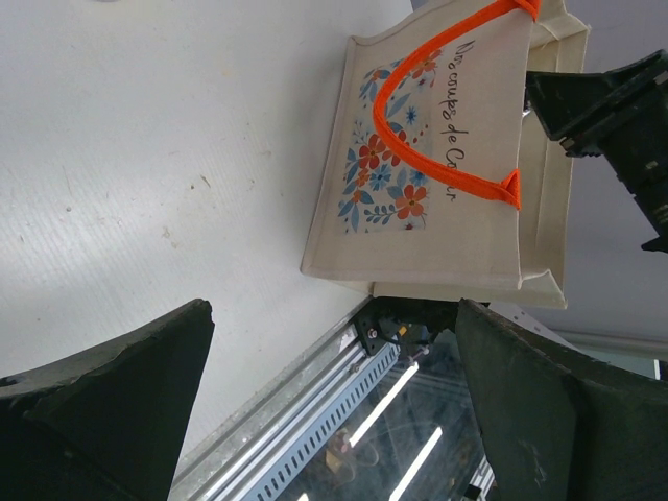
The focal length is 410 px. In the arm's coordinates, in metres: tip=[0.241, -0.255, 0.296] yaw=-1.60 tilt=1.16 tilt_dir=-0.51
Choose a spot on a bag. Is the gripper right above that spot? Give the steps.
Bag: at (428, 227)
Going straight down, the gripper lands at: (98, 291)
Offset right in the image ≈ 0.256 m
Offset up in the image ≈ 0.066 m
Image right, in the arm's axes = (cos(yaw), sin(yaw)) = (cos(-1.60), sin(-1.60)) = (-0.029, -1.000)
Image up, in the arm's axes = (-sin(yaw), cos(yaw)) = (1.000, -0.029)
Move = offset right × image right + offset up × image up = 0.256 × (-0.029, -1.000) + 0.066 × (1.000, -0.029) = (0.059, -0.258) m
New position = tip + move = (0.241, -0.255) + (0.059, -0.258) = (0.300, -0.513) m
Length of the move = √(0.059² + (-0.258)²) = 0.265 m
Lined up (within 0.02 m)? 0.265 ≥ 0.02, so no
